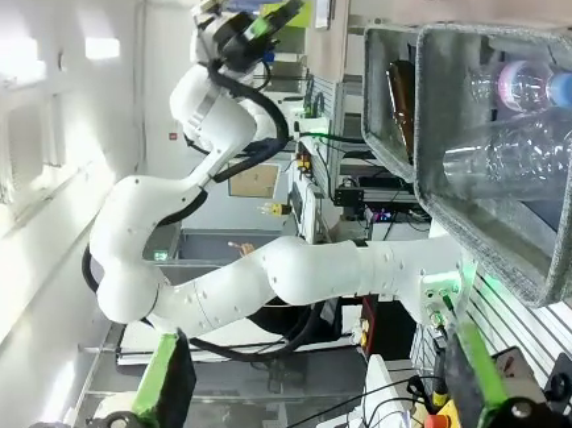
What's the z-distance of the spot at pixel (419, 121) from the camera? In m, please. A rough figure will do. 0.55
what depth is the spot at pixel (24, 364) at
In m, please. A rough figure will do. 2.78
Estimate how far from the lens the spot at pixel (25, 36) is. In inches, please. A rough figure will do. 105
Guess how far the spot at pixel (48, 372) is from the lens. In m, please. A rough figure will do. 3.13
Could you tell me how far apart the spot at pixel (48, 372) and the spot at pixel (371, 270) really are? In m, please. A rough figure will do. 3.15
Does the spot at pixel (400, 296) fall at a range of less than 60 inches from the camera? Yes
